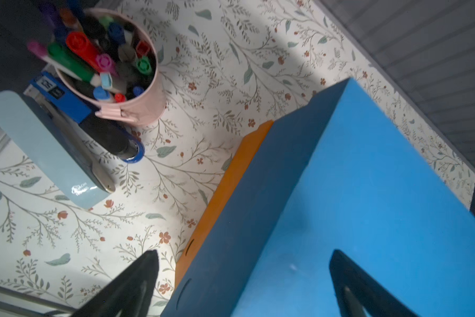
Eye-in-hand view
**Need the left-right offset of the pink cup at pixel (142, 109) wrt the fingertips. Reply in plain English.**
In the left-right direction, the pink cup at pixel (142, 109) is displaced from the claw by 12.5 centimetres to the left.

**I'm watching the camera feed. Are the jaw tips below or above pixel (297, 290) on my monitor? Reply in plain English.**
In the picture, the jaw tips are above pixel (297, 290).

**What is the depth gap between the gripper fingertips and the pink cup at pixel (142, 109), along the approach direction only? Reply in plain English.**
The axial distance from the jaws to the pink cup at pixel (142, 109) is 16.5 centimetres.

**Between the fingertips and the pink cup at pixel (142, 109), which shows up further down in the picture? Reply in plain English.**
In the picture, the fingertips appear further down.

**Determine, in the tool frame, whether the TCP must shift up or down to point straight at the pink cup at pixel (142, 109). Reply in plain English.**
For pointing at the pink cup at pixel (142, 109), the required vertical shift in the end effector's frame is up.

